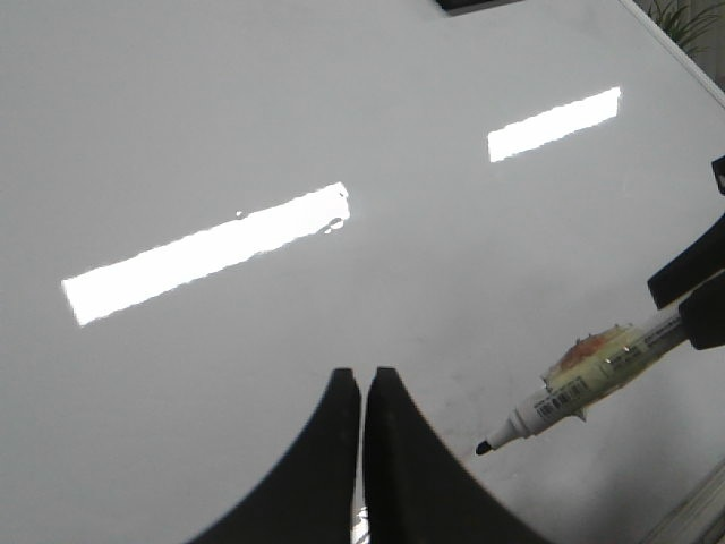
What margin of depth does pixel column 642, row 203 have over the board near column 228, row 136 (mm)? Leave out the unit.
111
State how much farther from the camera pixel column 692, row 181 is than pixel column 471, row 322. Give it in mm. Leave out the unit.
161
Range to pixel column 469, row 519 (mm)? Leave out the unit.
66
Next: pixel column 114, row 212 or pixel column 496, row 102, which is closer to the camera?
pixel column 114, row 212
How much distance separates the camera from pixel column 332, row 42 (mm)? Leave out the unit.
438
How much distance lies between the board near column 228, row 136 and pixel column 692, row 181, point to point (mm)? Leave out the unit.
412
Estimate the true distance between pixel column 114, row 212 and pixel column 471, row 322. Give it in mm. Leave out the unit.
216
